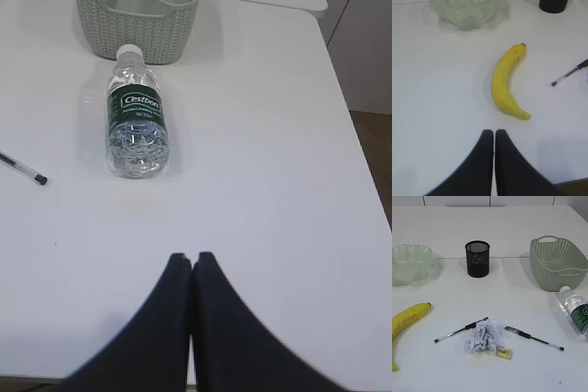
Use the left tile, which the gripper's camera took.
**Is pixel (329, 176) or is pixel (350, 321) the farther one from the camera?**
Pixel (329, 176).

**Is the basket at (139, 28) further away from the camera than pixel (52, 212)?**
Yes.

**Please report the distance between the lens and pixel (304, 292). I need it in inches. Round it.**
15 inches.

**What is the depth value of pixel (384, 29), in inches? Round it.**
53 inches.

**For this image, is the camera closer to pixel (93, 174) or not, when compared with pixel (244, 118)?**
Yes.

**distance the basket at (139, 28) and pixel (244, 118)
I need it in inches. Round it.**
7 inches.

